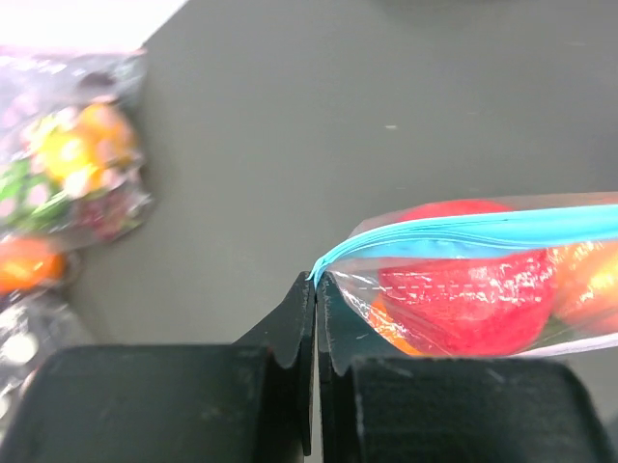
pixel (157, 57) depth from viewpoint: 551 mm
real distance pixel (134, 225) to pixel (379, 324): 380 mm
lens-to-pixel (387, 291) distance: 174 mm
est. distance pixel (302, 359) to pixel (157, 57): 601 mm
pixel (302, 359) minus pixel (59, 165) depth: -327 mm
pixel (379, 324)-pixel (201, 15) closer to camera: Pixel (379, 324)
